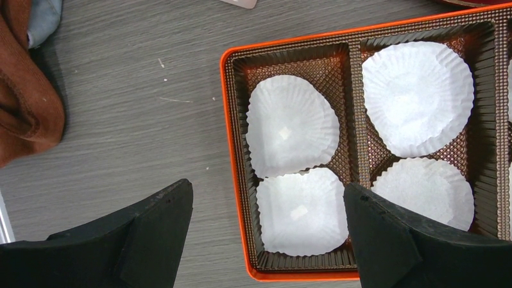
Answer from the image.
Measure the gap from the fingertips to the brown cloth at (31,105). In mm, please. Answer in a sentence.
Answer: The distance separating the brown cloth at (31,105) from the fingertips is 289 millimeters.
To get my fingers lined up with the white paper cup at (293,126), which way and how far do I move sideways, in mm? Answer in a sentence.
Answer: The left/right displacement of the white paper cup at (293,126) relative to the tool tip is 23 millimeters to the right.
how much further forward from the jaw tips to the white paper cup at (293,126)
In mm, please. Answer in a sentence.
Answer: Ignoring sideways offset, the white paper cup at (293,126) is ahead of the fingertips along the approach axis by 112 millimeters.
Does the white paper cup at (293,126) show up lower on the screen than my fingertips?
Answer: No.
